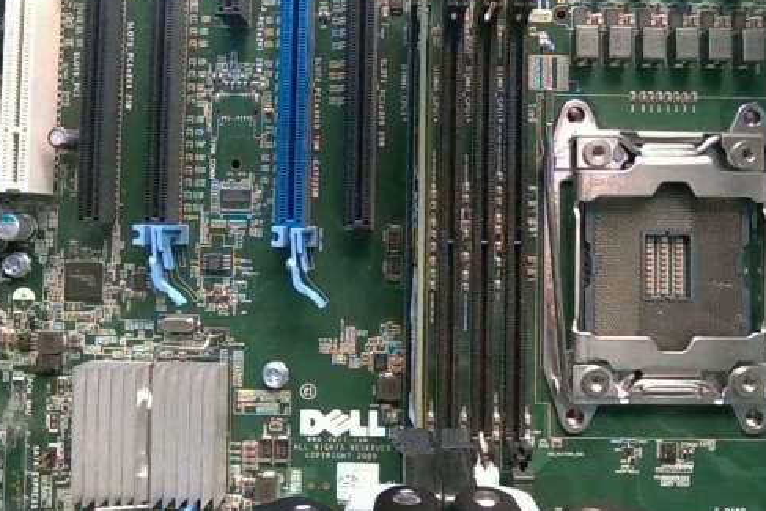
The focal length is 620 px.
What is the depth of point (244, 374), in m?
0.194
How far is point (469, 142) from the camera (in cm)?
19.6
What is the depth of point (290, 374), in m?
0.194
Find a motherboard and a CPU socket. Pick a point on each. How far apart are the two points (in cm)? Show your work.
Motherboard: pixel (348, 140), depth ≈ 19.2 cm
CPU socket: pixel (666, 285), depth ≈ 19.2 cm
Difference in the image plane ≈ 10.9 cm
Depth difference = 19.2 − 19.2 = 0.0 cm
Distance = √(difference in the image plane² + depth difference²) = √(10.9² + 0.0²) = 10.9 cm
